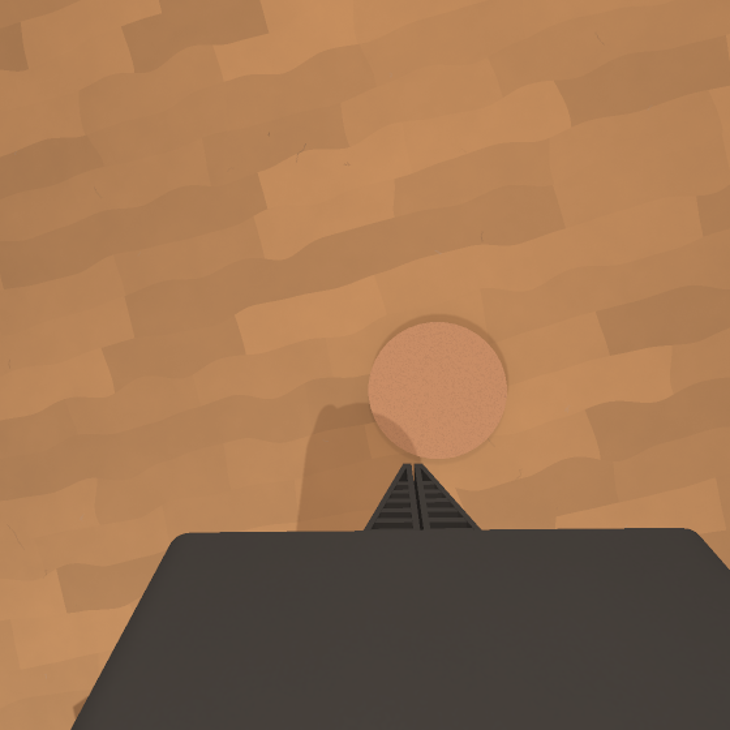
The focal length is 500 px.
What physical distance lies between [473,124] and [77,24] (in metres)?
0.313

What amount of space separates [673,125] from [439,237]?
172 millimetres

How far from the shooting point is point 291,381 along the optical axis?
374 millimetres

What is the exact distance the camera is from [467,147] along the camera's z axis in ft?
1.163

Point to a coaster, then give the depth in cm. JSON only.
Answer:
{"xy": [437, 390], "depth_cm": 35.8}

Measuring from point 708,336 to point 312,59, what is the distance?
34.1 centimetres

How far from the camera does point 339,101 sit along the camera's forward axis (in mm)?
364

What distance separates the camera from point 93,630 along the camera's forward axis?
399 millimetres

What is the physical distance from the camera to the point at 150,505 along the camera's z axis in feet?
1.279

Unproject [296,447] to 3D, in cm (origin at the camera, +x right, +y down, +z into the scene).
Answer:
(-5.1, 6.2, 37.5)

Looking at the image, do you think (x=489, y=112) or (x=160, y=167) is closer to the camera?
(x=489, y=112)

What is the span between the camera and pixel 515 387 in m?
0.356

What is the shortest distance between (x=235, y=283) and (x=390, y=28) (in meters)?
0.214

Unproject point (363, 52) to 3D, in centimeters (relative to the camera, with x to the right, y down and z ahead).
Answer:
(-0.1, -22.5, 36.1)

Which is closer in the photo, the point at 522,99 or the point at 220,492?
the point at 522,99

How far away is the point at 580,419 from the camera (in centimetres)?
35.2

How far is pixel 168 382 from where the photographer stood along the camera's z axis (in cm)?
38.5
